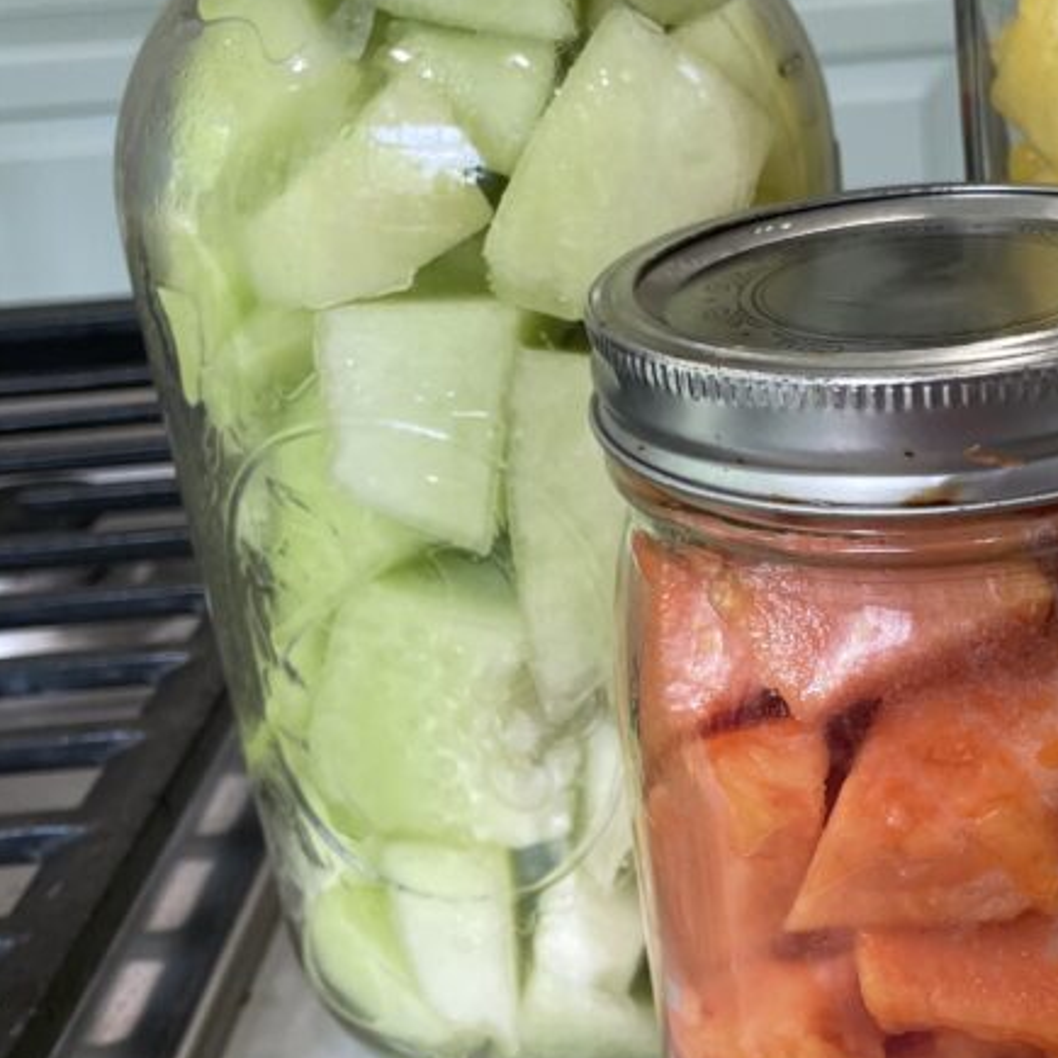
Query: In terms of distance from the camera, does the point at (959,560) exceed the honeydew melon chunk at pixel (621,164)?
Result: Nope
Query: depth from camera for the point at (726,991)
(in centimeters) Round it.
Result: 42
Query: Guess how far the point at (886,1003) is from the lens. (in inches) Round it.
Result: 16
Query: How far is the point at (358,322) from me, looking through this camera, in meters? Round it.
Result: 0.47
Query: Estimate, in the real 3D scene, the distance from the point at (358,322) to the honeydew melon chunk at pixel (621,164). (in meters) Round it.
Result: 0.05
